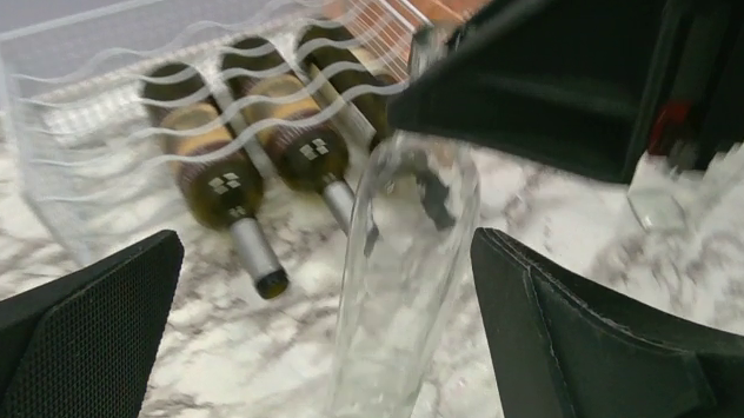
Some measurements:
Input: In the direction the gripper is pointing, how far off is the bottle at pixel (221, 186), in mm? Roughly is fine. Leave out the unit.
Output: 203
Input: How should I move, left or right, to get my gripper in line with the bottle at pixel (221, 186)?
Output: left
